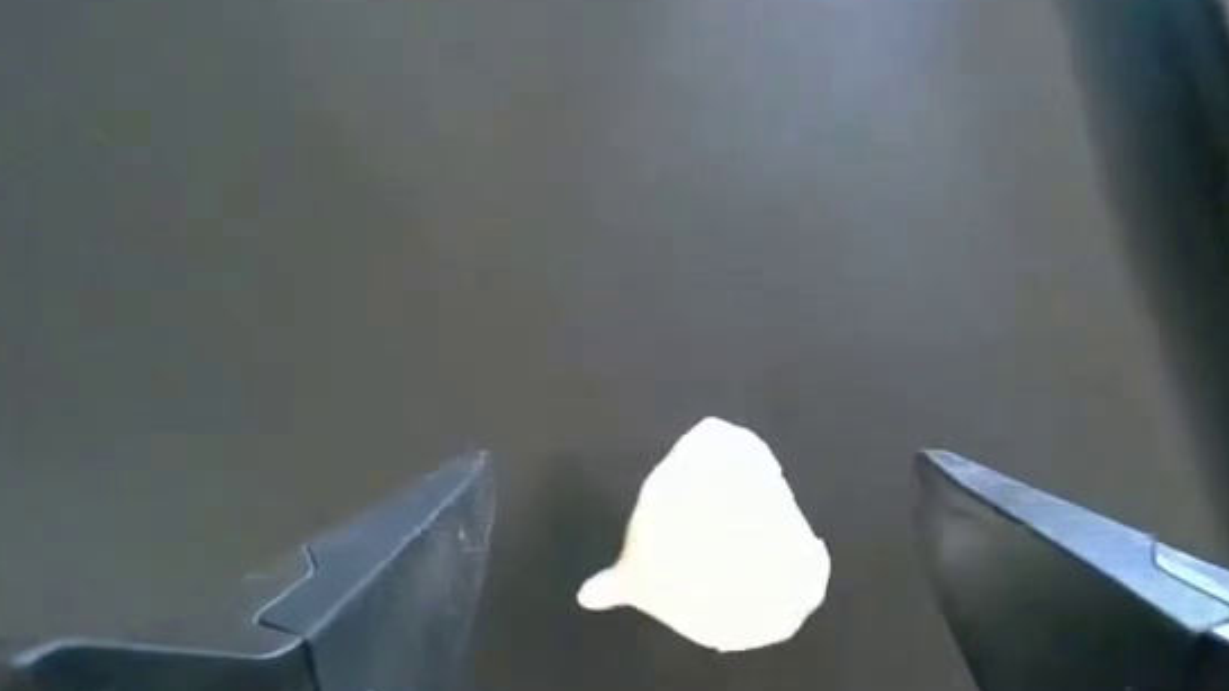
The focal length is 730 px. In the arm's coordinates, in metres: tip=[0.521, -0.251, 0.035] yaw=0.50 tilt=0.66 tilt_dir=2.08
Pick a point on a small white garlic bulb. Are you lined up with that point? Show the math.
Small white garlic bulb: pixel (712, 557)
Going straight down, the gripper lands at: (717, 506)
Offset right in the picture ≈ -0.001 m
Offset up in the picture ≈ -0.008 m
Picture right, in the arm's axes = (cos(yaw), sin(yaw)) = (cos(0.50), sin(0.50)) = (0.878, 0.479)
Picture up, in the arm's axes = (-sin(yaw), cos(yaw)) = (-0.479, 0.878)
Move = offset right * picture right + offset up * picture up = -0.001 * (0.878, 0.479) + (-0.008) * (-0.479, 0.878) = (0.003, -0.008) m
New position = tip + move = (0.521, -0.251) + (0.003, -0.008) = (0.524, -0.259) m
Distance to move = sqrt(0.003^2 + (-0.008)^2) = 0.009 m
Lined up (within 0.02 m)? 0.009 < 0.02, so yes
